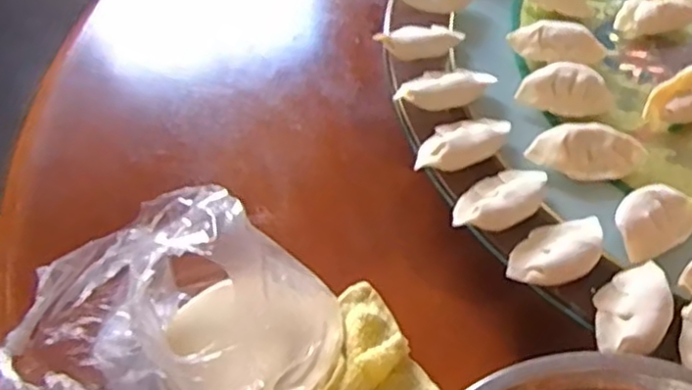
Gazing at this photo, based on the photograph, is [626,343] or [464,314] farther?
[464,314]

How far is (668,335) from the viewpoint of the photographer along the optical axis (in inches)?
14.40

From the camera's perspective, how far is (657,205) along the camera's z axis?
411 mm

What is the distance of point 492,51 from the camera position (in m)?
0.543

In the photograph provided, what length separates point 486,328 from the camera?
441 mm

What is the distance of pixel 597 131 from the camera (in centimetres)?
45.2

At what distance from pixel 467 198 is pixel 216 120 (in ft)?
0.741

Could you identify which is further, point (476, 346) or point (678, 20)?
point (678, 20)

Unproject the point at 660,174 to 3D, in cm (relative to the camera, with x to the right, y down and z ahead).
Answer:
(21.8, -1.4, 45.2)

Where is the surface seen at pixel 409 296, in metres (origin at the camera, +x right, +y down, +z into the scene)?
(0.042, 0.067, 0.449)

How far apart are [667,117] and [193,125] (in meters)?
0.360

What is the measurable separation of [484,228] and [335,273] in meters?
0.106

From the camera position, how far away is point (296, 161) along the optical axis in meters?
0.533

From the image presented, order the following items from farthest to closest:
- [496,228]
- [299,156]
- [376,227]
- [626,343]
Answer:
1. [299,156]
2. [376,227]
3. [496,228]
4. [626,343]

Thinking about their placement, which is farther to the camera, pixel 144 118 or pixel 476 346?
pixel 144 118

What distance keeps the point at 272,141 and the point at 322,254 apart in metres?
0.118

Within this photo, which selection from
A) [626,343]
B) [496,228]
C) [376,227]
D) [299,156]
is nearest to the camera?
[626,343]

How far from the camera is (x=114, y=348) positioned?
415 mm

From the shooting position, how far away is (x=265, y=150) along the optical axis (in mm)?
539

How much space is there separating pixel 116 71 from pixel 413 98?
10.99 inches

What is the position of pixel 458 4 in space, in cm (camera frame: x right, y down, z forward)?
(9.3, -15.6, 55.8)

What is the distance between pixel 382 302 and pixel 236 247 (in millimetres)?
136

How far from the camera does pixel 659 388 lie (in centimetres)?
34.0
